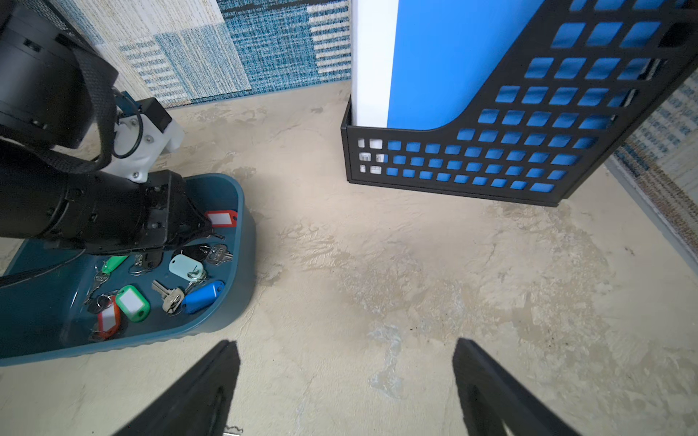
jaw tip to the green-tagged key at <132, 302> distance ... 31.0 cm
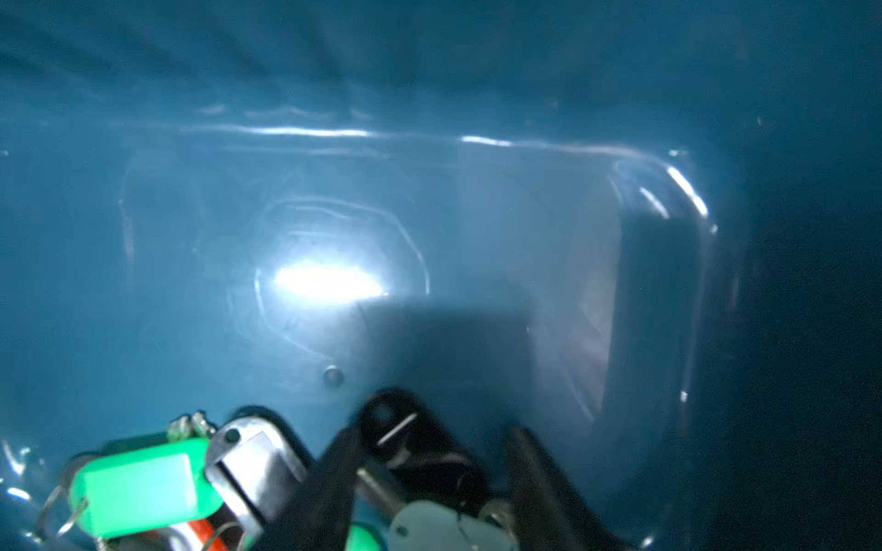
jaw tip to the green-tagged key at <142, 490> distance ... 9.5 cm
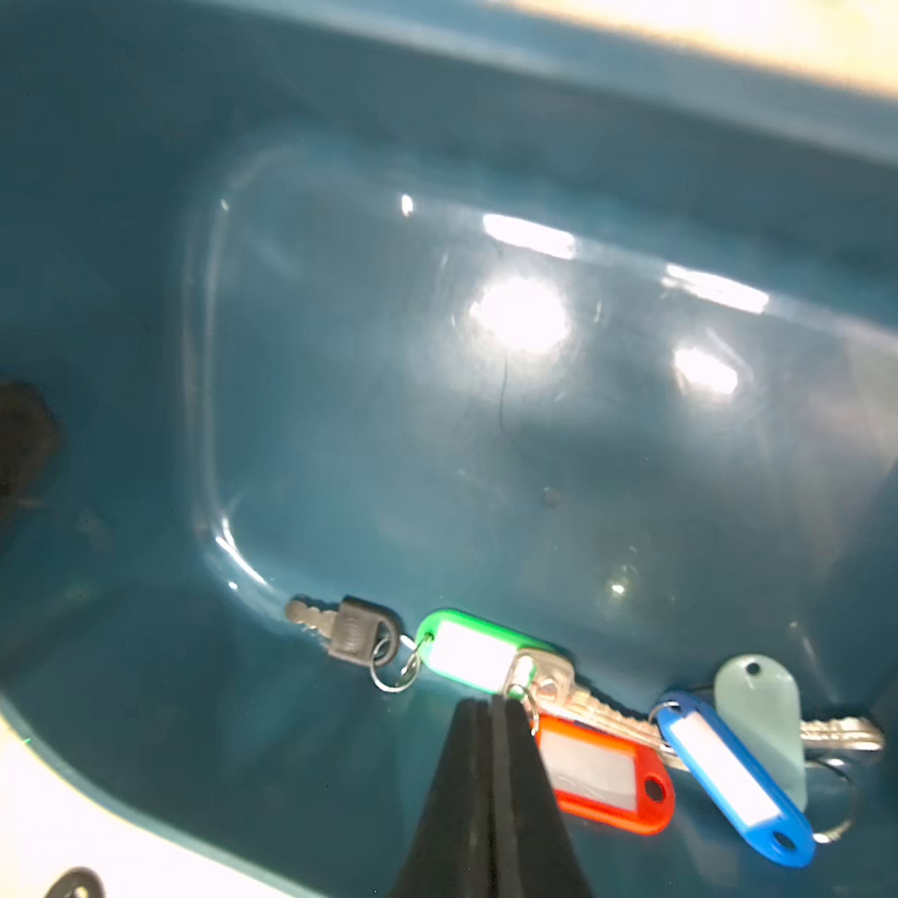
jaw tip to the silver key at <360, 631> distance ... 7.8 cm
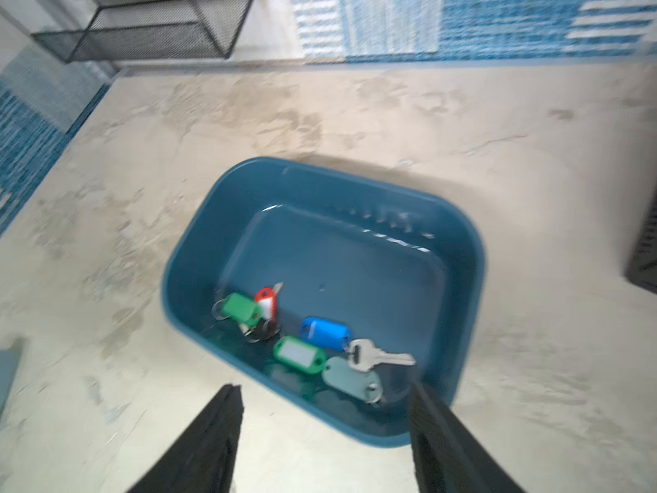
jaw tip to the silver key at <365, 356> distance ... 15.1 cm
